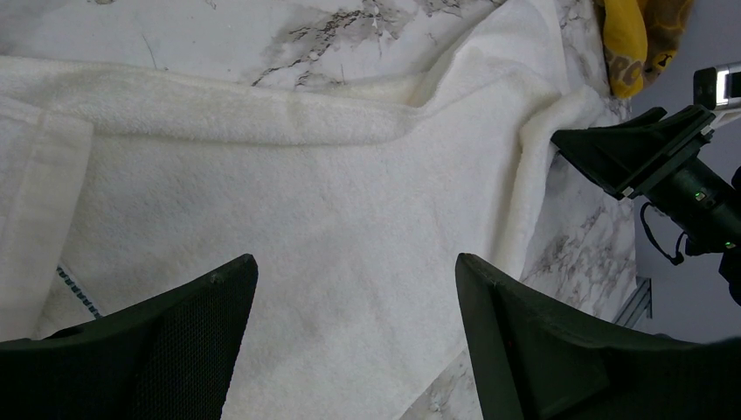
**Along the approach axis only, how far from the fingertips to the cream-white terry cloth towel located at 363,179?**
Approx. 0.105 metres.

